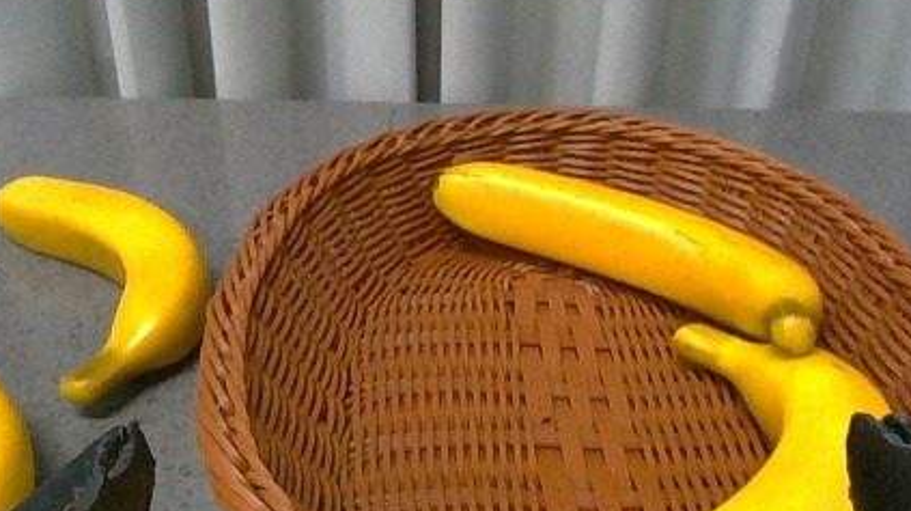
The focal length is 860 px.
Prompt: Is it false that the table banana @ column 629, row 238 sits right of the photo's centre?
Response: no

Prompt: Gripper's trailing side when heading for the table banana, camera view: right or left?
Response: left

